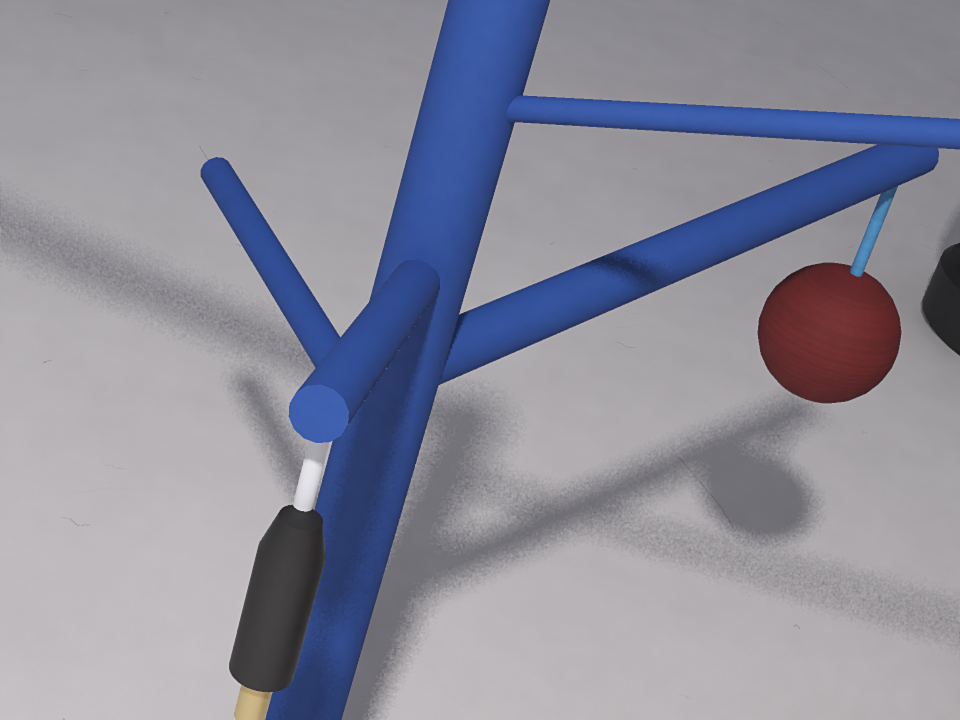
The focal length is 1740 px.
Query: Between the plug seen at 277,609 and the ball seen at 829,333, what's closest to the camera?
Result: the plug
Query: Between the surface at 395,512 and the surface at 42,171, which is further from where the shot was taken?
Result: the surface at 42,171
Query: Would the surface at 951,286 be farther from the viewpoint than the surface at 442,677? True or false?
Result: true
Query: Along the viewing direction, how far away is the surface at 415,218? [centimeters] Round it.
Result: 34 centimetres
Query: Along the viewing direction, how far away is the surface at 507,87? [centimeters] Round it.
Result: 33 centimetres
